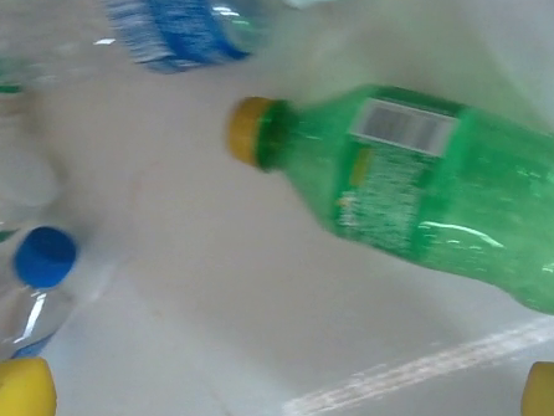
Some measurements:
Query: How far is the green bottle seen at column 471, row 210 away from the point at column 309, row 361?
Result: roughly 13.6 centimetres
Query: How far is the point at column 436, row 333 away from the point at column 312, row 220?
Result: roughly 7.8 centimetres
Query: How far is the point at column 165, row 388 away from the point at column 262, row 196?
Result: roughly 14.0 centimetres
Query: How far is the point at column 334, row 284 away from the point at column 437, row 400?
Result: roughly 7.3 centimetres
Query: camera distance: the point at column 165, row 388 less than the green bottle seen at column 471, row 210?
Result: no
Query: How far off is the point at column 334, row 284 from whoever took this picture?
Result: roughly 23.8 centimetres
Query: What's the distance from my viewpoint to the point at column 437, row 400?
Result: roughly 22.9 centimetres
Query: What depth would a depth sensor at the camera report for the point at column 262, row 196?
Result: roughly 24.3 centimetres
